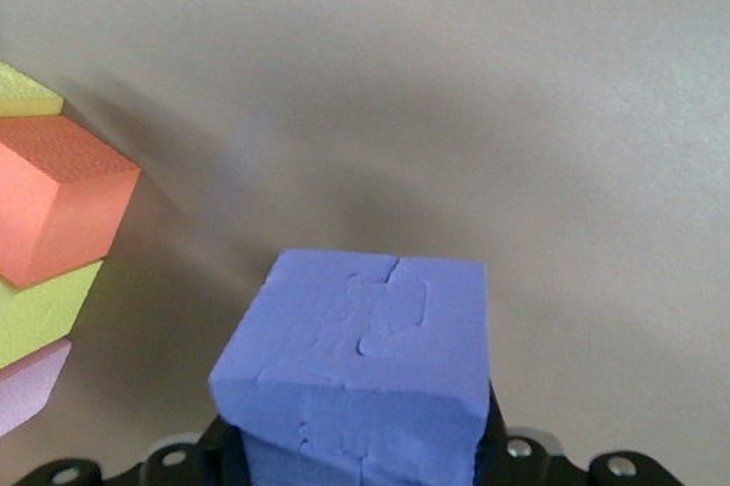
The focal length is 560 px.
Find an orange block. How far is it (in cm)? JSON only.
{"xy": [35, 197], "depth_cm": 26.1}
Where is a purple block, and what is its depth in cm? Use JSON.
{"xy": [357, 359], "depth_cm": 13.0}
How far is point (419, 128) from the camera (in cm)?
27.2
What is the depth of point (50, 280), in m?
0.30
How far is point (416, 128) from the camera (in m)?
0.27
